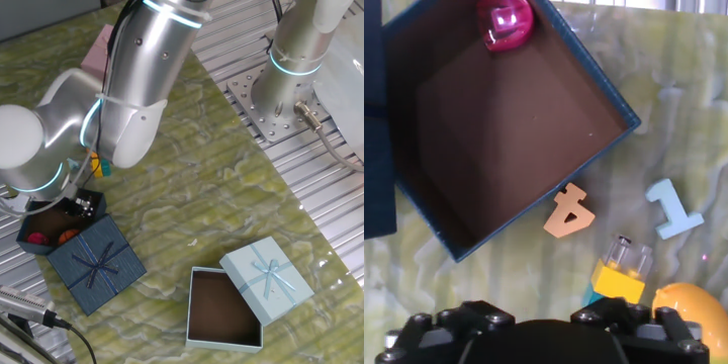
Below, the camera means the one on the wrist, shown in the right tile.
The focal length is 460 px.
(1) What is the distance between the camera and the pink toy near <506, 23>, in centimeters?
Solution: About 33.1 cm from the camera.
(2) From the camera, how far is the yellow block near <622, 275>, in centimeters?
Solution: It's 32.0 cm away.
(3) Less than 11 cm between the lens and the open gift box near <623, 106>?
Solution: no
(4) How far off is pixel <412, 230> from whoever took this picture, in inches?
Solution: Its depth is about 14.0 in.
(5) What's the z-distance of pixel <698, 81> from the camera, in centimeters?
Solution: That's 34.4 cm.
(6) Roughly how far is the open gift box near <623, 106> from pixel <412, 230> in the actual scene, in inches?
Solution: Close to 7.5 in.
